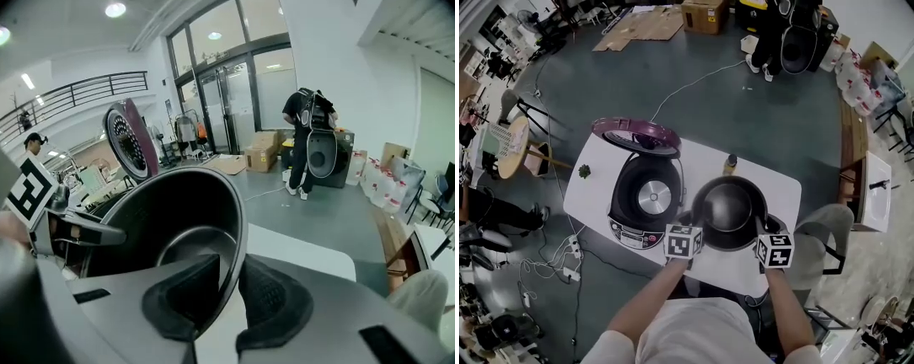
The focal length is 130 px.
The person near (299, 156) is farther from the camera than the pot near (173, 222) by 1.14 m.
The distance between the camera and the point at (207, 73) comes out to 2.83 m.
The point at (253, 217) lies at roughly 1.50 m from the camera.
Of the point at (303, 127) and the point at (216, 94), the shallower in depth is the point at (303, 127).
Measured in 3D, the distance from the pot near (173, 222) to the person near (299, 156) is 1.51 m.
Looking through the camera, the point at (248, 179) is about 2.33 m away.
The scene depth at the point at (255, 193) is 1.89 m.
